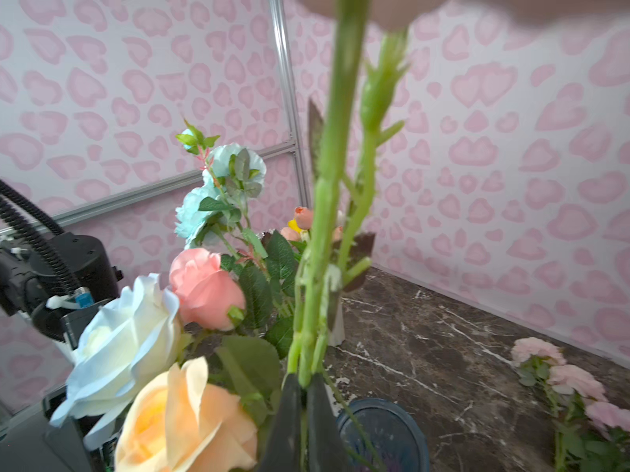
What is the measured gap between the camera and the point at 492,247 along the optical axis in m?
0.679

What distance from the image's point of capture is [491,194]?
0.638 meters

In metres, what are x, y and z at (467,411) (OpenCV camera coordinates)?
(0.285, 0.308, 0.510)

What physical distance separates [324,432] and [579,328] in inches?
31.86

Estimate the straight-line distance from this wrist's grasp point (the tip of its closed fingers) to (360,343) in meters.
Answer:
0.618

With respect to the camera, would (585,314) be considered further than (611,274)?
Yes

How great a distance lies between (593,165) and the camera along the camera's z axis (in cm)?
50.7

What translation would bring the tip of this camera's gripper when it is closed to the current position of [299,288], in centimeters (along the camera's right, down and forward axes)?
(-0.1, -3.5, -0.7)

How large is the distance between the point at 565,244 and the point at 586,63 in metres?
0.314

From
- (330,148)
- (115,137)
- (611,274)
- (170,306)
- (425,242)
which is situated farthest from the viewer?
(425,242)

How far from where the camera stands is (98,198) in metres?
0.647

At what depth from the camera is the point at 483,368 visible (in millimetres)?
578

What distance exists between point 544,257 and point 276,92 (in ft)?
2.885

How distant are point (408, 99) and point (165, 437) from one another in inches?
30.34

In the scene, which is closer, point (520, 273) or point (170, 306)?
point (170, 306)

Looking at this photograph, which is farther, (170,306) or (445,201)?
(445,201)

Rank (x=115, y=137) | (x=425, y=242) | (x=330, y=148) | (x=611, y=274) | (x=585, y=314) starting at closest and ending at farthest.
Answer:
1. (x=330, y=148)
2. (x=611, y=274)
3. (x=585, y=314)
4. (x=115, y=137)
5. (x=425, y=242)

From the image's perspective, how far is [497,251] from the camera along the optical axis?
674 millimetres

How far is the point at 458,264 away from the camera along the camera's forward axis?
29.83 inches

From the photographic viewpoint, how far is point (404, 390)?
0.557 m

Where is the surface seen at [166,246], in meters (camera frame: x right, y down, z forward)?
(-0.460, 0.029, 0.790)

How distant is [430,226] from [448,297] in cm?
19.2

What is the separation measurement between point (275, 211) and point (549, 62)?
0.819 meters

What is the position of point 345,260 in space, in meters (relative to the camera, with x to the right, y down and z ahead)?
(0.010, 0.008, 0.094)

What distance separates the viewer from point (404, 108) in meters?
0.708

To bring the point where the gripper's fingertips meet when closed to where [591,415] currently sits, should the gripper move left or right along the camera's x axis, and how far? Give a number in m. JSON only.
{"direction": "right", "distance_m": 0.449}

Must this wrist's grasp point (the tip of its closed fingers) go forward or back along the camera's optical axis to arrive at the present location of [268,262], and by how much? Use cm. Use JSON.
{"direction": "forward", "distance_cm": 20.5}
